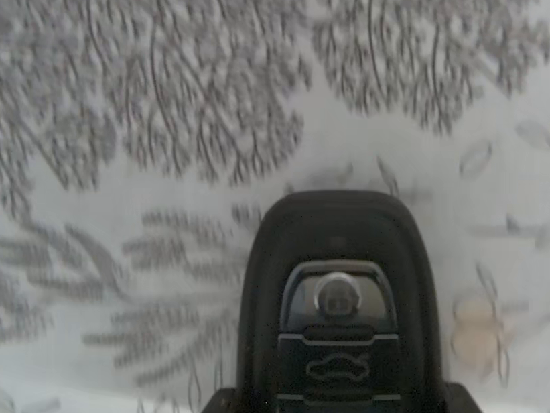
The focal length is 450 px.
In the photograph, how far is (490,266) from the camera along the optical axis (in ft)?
0.292

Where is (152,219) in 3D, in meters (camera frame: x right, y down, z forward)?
(-0.024, 0.002, 0.096)

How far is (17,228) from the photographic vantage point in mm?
101

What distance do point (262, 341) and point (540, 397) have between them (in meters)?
0.062

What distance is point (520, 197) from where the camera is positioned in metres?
0.084

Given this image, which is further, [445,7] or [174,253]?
[174,253]

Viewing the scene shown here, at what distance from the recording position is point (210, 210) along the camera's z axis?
0.308ft

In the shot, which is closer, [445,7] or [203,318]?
[445,7]

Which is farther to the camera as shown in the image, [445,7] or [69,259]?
[69,259]

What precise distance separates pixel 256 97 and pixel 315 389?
5.0cm

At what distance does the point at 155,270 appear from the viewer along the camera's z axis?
99 millimetres

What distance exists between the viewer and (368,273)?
0.267ft

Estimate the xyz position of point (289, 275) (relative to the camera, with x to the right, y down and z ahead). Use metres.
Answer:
(0.003, 0.011, 0.084)

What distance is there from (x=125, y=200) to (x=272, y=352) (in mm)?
40

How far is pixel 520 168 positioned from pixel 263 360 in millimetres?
59

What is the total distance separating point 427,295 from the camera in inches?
3.26

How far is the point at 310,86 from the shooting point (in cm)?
8.4

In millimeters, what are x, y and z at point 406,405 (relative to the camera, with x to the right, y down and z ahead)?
(24, 32, 81)

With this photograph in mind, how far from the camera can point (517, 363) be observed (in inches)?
3.71
